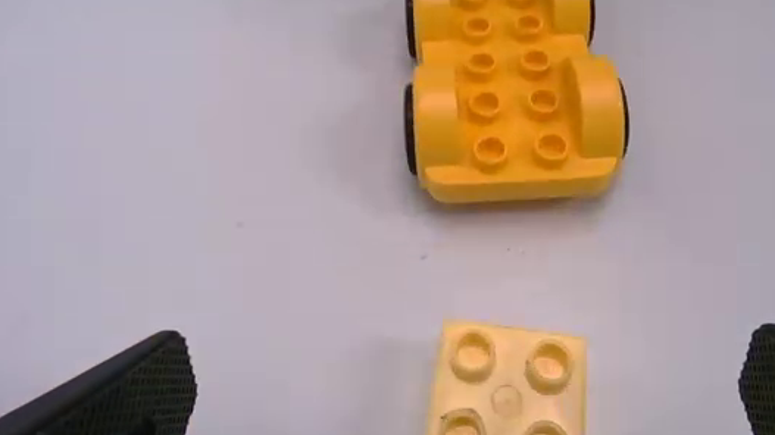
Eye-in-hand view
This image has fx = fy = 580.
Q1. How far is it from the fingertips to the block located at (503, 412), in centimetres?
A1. 3.0 centimetres.

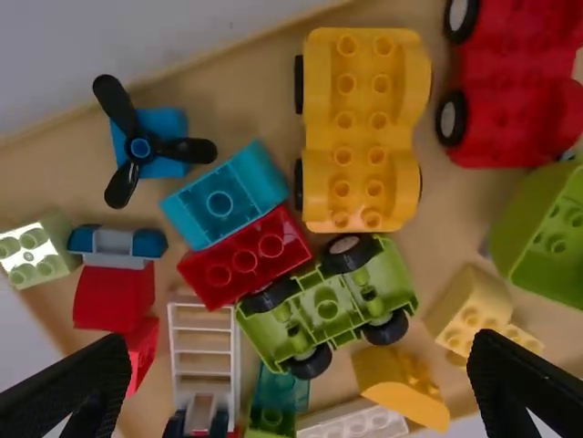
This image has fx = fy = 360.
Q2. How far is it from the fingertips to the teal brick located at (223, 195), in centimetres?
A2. 10.1 centimetres.

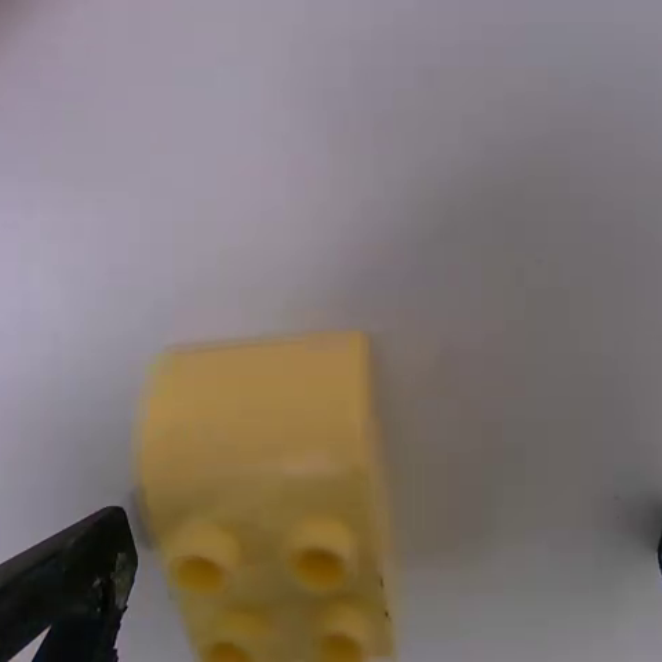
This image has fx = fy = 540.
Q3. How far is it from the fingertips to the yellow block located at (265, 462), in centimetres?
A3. 3.7 centimetres.

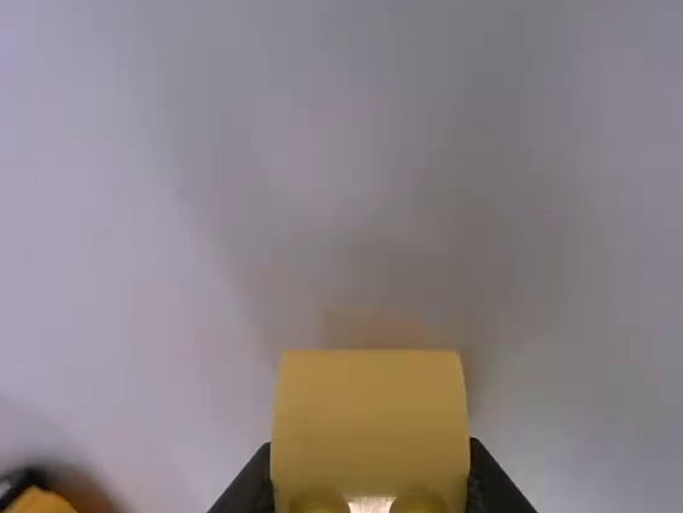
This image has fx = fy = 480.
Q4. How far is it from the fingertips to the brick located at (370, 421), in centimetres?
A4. 2.3 centimetres.

